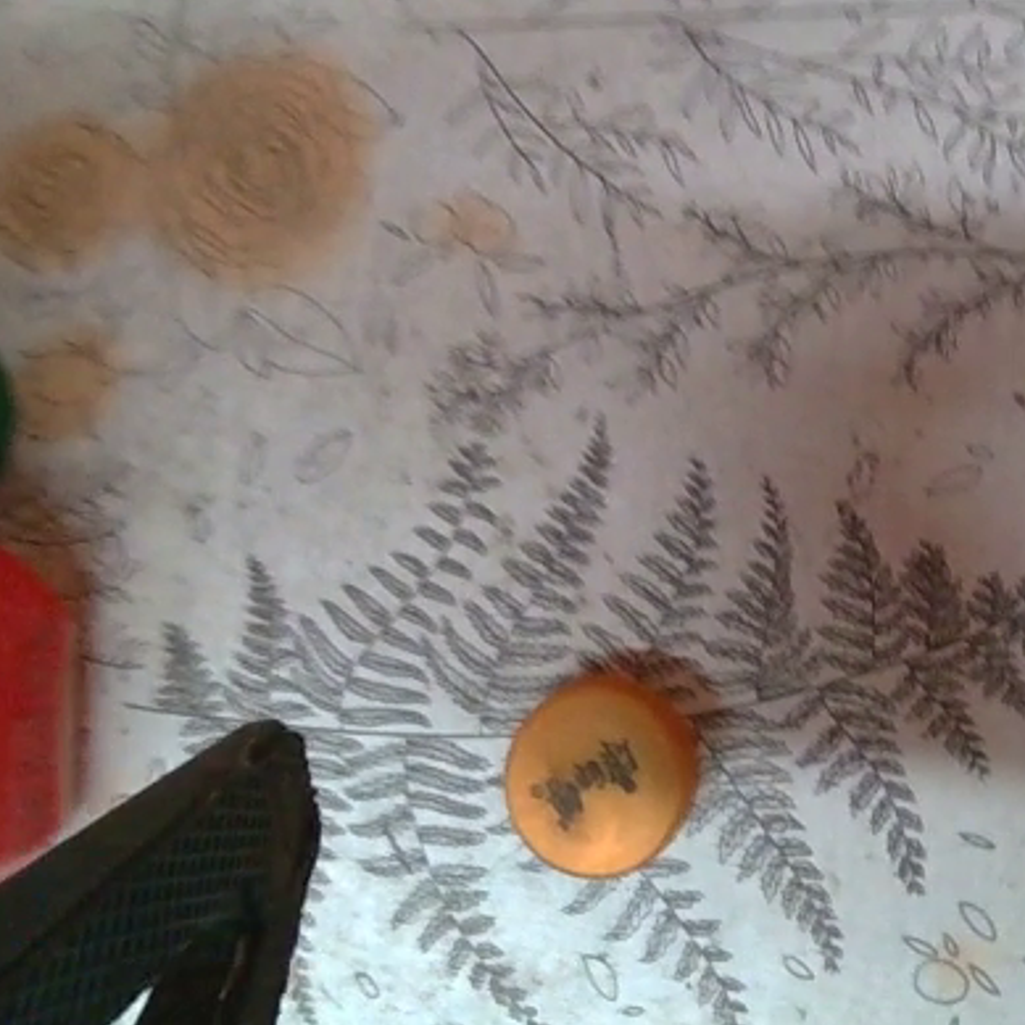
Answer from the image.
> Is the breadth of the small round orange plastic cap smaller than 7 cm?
yes
